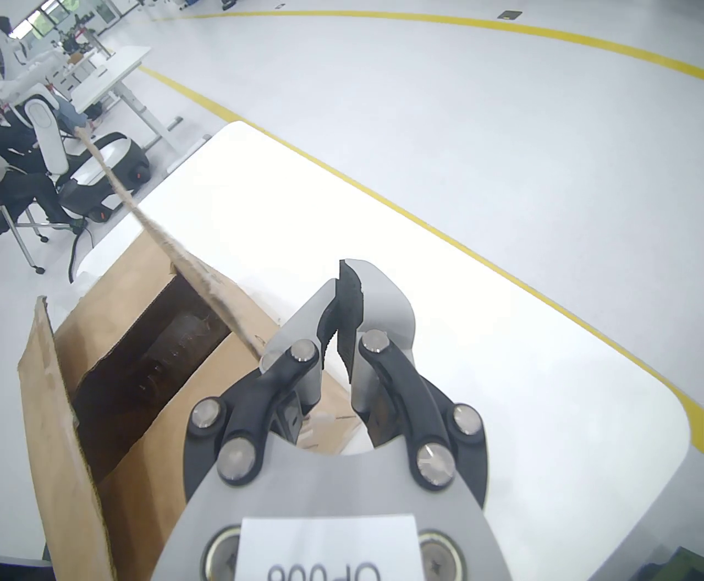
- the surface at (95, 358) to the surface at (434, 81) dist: 1.83 meters.
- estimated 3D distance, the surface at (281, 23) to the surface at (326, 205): 3.29 meters.
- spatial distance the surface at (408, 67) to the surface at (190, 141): 1.69 meters.
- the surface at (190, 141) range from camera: 2.04 meters.
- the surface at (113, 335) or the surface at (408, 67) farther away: The surface at (408, 67).
